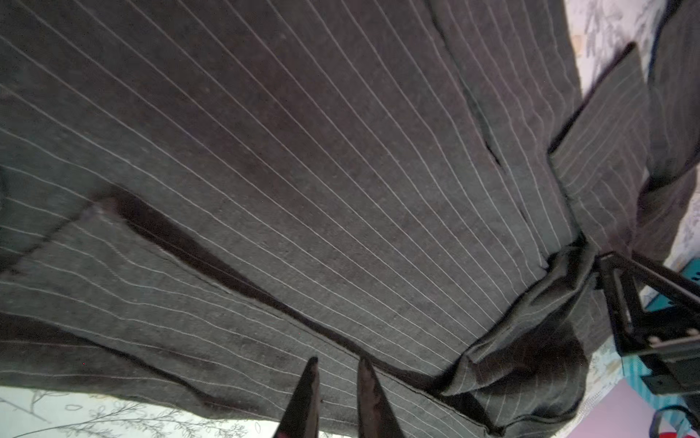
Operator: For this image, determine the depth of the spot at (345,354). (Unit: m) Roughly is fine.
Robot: Around 0.20 meters.
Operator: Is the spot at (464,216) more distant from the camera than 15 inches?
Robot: No.
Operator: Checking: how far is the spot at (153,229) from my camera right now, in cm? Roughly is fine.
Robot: 12 centimeters, roughly.
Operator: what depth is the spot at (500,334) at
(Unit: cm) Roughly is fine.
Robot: 27 centimeters or so.
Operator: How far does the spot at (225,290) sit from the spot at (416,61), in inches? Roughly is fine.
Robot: About 6 inches apart.
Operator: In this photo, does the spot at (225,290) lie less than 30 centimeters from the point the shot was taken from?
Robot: Yes.
